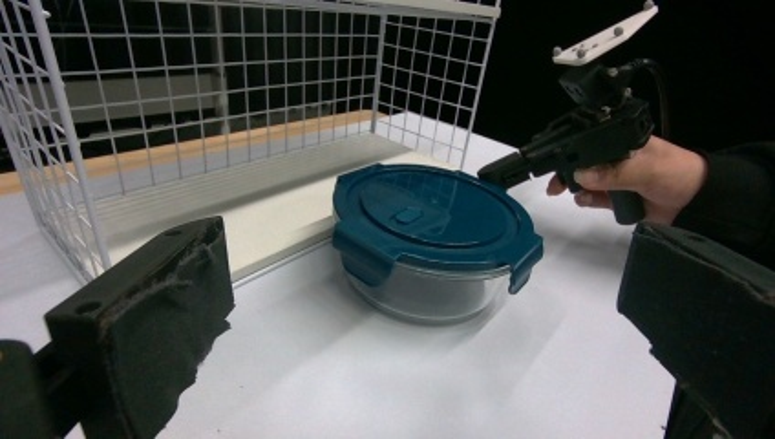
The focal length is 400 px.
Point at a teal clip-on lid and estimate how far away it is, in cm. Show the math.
Position in the image: (430, 220)
Opposite edges: (337, 222), (533, 232)
Span in pixels = √((533 − 337)² + (232 − 222)²) = 196 px
Physical span ≈ 13.4 cm
Depth = focal length × physical span / span in pixels = 400 × 13.4 / 196 = 27.3 cm
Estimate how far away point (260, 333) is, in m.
0.25
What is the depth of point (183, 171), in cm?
41.1
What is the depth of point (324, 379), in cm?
23.1
